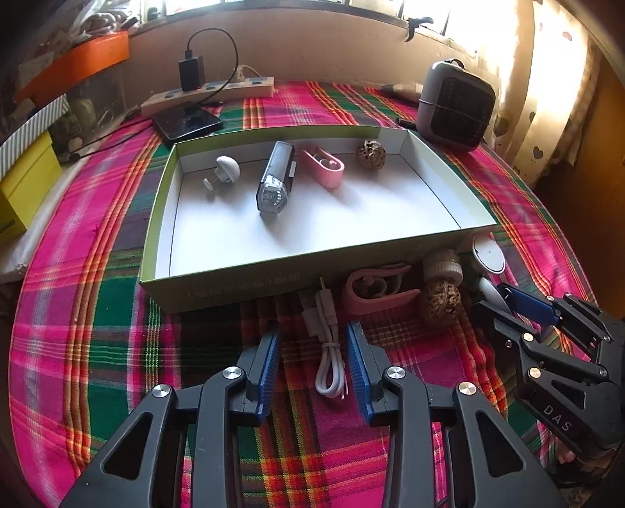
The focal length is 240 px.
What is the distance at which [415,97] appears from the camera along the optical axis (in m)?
0.391

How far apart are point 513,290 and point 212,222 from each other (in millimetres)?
229

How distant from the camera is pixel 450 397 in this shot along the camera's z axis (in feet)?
0.217

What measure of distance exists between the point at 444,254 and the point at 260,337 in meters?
0.122

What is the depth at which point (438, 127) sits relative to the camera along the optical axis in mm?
267

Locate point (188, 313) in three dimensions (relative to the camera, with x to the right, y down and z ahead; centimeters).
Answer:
(-7.3, 2.8, 12.6)

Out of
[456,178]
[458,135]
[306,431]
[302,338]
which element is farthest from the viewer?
[458,135]

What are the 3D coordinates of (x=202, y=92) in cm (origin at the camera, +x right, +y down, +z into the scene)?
(-18.8, -29.8, 30.2)

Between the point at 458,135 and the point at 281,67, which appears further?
the point at 281,67

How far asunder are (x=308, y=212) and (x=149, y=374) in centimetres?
15.3

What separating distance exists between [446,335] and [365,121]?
305 mm

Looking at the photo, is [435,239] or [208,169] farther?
[208,169]

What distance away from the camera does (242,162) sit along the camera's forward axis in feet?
0.676

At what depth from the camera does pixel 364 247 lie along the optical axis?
118 millimetres

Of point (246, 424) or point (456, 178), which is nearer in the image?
point (246, 424)

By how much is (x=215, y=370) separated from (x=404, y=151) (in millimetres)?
273

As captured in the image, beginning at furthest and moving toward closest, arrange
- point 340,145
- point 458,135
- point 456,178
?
point 458,135 > point 340,145 > point 456,178

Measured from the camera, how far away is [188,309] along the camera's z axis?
121mm

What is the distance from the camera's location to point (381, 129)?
0.214m

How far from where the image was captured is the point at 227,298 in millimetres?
123

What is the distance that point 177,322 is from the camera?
0.402 ft

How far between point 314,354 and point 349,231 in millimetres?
90

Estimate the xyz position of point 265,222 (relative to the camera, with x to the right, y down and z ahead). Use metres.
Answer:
(-0.033, -0.030, 0.167)
